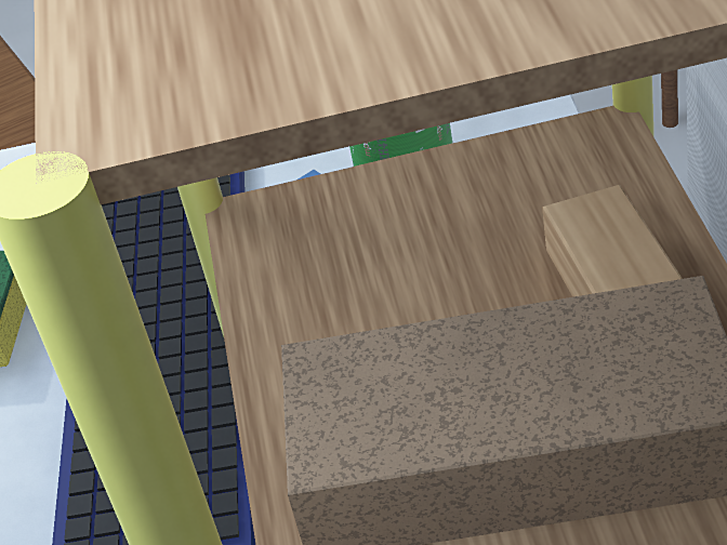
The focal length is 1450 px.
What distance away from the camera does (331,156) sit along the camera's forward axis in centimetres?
120.3

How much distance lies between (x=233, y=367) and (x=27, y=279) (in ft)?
1.16

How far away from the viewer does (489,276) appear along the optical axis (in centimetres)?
64.0

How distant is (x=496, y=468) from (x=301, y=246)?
0.20 metres

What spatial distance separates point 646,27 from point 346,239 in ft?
1.33

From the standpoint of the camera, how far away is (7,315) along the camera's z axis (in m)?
1.08

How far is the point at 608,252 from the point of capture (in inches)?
23.57

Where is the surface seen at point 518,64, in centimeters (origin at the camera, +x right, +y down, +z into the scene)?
(2.9, -3.9, 27.1)

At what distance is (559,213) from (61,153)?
1.234ft

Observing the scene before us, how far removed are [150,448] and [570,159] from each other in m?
0.42

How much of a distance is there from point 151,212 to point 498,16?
892 mm

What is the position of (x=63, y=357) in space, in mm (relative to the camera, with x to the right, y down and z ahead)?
(-59, 17, 284)

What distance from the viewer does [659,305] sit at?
21.72 inches

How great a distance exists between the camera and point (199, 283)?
1081 millimetres

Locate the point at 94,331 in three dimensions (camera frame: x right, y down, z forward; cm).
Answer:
(-5.2, 1.1, 27.9)

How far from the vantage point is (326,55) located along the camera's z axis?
28.4 cm

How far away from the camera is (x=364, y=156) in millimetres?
1052

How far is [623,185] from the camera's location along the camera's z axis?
0.67 m
